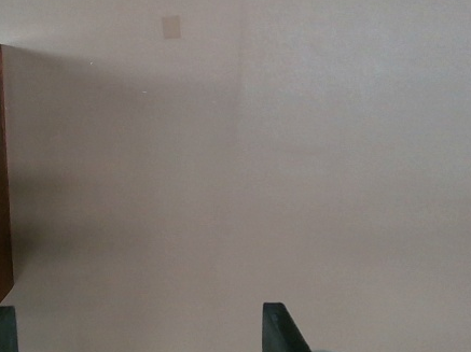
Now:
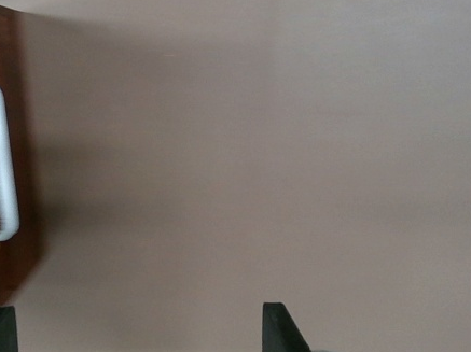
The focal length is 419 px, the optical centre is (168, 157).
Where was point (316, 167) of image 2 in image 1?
[279, 203]
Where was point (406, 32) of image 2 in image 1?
[360, 83]
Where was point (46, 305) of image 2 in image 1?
hidden
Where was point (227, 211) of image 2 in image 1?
[195, 243]
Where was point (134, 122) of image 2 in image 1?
[108, 154]
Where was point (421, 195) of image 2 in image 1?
[374, 231]
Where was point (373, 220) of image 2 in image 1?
[331, 254]
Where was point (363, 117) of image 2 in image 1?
[322, 158]
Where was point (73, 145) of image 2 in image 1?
[47, 175]
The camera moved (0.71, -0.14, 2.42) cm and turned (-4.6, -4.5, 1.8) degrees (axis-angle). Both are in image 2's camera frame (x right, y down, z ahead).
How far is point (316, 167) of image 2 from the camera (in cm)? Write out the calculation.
Same point in image 1: (279, 203)
Lens distortion: small
Without the rotation = (279, 203) rotated by (4.6, 4.5, -1.8) degrees = (315, 166)
Disparity in x = 315 − 316 = -1 px, too small to triangulate
Depth by eye ≈ 54.7 cm
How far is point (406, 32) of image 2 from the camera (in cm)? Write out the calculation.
Same point in image 1: (360, 83)
Lens distortion: small
Without the rotation = (360, 83) rotated by (4.6, 4.5, -1.8) degrees = (402, 37)
Disparity in y = 37 − 32 = 5 px, too small to triangulate
Depth by eye ≈ 50.0 cm
